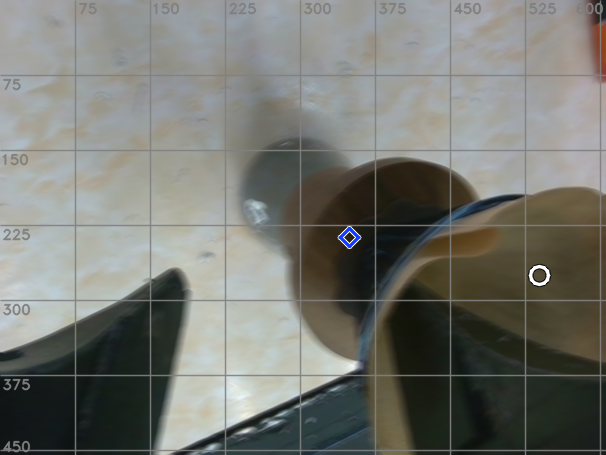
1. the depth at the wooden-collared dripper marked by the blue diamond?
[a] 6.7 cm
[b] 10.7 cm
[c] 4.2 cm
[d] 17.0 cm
d
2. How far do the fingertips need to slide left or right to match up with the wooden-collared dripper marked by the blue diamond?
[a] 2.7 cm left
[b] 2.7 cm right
b
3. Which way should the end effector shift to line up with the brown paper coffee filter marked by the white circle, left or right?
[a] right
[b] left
a
